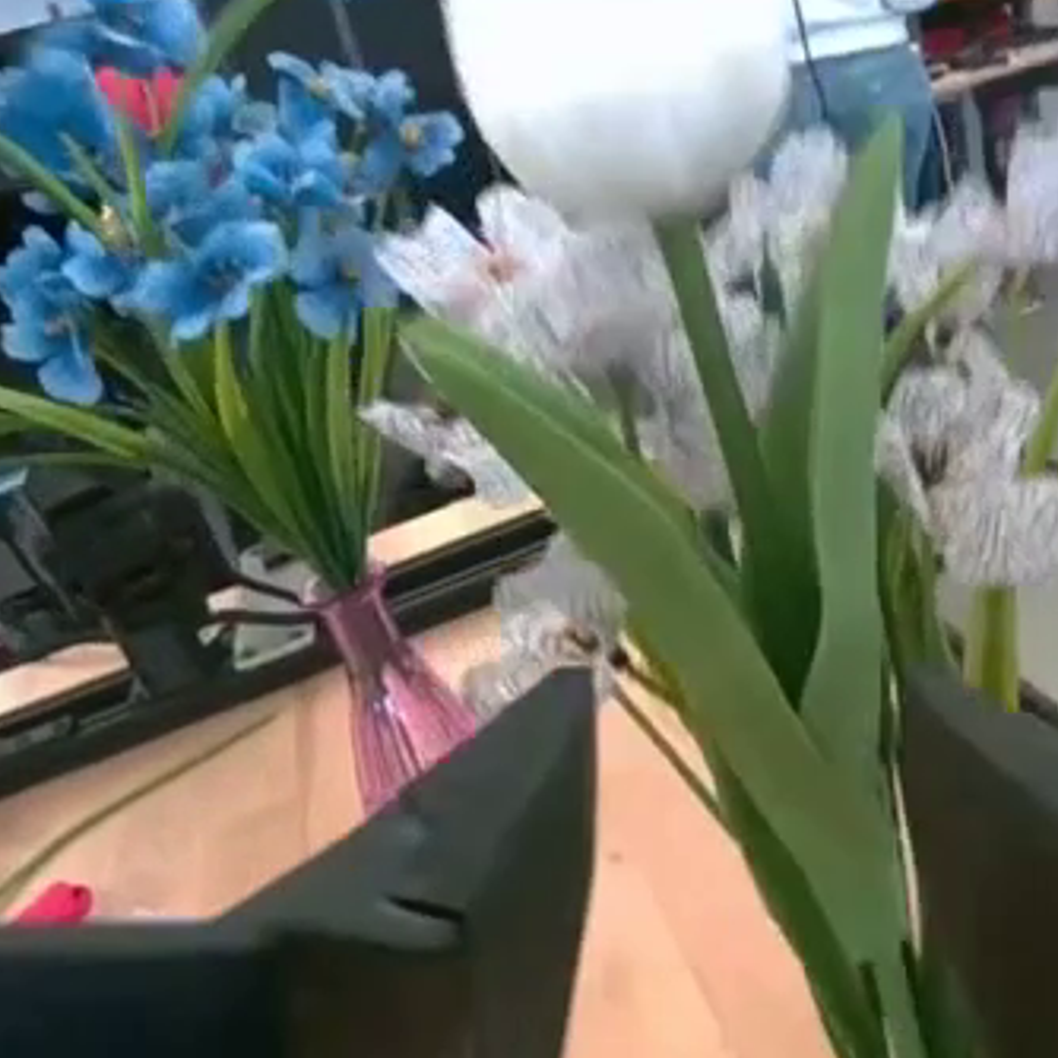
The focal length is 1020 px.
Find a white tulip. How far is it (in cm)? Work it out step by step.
Pixel: (612, 45)
Edges: (464, 85), (787, 85)
Apparent span = 787 - 464 = 323 px
Physical span ≈ 3.1 cm
Distance = focal length × physical span / apparent span = 1020 × 3.1 / 323 = 9.8 cm
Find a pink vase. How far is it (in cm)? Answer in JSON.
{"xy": [410, 714], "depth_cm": 40.7}
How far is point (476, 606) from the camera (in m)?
0.656
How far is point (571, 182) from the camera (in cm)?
9.9
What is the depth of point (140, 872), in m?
0.501
